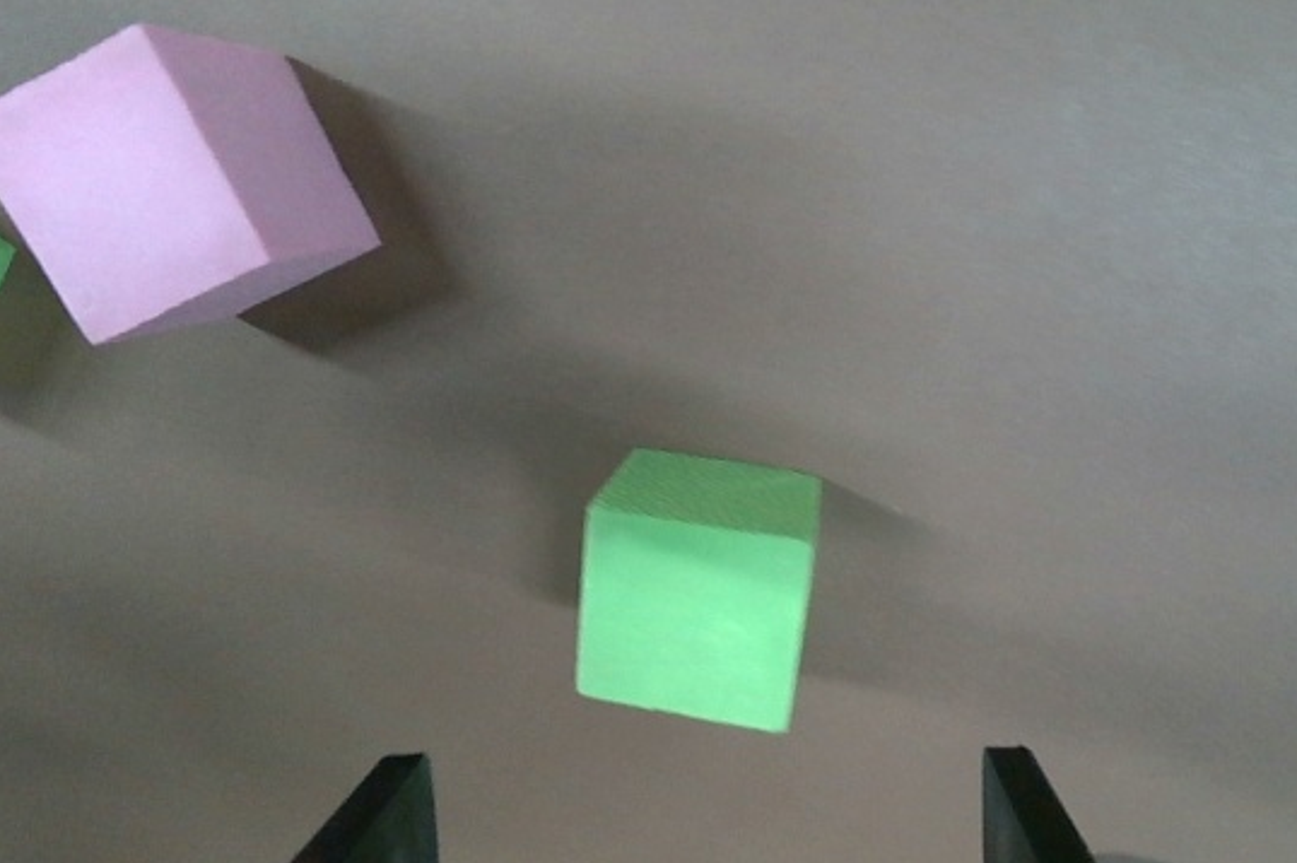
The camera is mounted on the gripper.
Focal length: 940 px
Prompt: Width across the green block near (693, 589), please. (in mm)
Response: 62

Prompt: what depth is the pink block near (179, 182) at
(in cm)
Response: 23.4

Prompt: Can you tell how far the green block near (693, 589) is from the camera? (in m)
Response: 0.251

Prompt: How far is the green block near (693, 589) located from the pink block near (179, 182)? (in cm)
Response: 16.7

